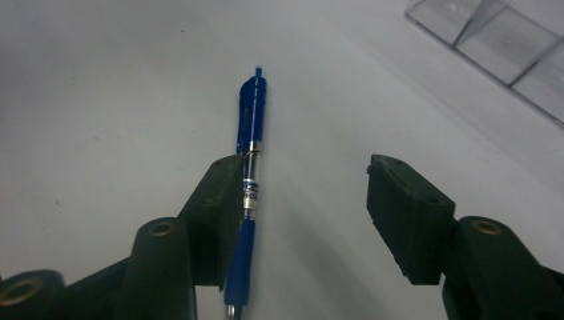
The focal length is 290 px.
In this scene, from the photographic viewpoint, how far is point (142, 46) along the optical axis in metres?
0.205

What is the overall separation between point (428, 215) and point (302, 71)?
140 mm

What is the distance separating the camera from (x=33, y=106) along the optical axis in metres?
0.191

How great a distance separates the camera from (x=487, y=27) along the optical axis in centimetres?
18.8

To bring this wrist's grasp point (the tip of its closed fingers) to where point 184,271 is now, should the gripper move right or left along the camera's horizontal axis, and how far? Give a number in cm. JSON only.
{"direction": "left", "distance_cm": 2.8}

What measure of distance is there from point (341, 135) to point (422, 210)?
10.1 cm

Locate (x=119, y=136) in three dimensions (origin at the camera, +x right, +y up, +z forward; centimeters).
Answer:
(-10.0, 1.4, 17.8)

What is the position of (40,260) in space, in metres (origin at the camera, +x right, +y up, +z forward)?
(-0.128, -0.054, 0.153)

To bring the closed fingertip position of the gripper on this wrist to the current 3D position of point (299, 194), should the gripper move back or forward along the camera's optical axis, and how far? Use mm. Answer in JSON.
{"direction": "forward", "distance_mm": 46}

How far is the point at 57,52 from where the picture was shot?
0.681ft

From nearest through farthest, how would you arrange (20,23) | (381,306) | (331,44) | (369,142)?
1. (381,306)
2. (369,142)
3. (331,44)
4. (20,23)

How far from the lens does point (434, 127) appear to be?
0.168 meters

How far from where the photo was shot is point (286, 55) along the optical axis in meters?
0.195

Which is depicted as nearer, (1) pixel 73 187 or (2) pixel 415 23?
(1) pixel 73 187

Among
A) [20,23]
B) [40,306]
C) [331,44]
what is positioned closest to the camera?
[40,306]

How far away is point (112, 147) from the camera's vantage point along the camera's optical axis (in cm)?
17.6

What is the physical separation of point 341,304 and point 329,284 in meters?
0.010

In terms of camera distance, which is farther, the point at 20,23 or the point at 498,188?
the point at 20,23

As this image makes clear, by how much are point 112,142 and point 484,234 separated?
0.189 meters

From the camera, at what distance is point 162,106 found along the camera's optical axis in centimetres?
18.4

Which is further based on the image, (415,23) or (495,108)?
(415,23)

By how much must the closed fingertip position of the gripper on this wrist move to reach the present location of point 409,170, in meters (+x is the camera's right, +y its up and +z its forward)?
(0.030, 0.003, -0.024)

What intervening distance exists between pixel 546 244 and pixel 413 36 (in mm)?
141

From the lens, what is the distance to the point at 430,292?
136 millimetres

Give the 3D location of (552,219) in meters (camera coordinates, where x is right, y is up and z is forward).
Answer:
(0.137, -0.030, 0.145)

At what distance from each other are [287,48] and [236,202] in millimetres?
142

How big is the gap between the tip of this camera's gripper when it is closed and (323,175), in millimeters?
51
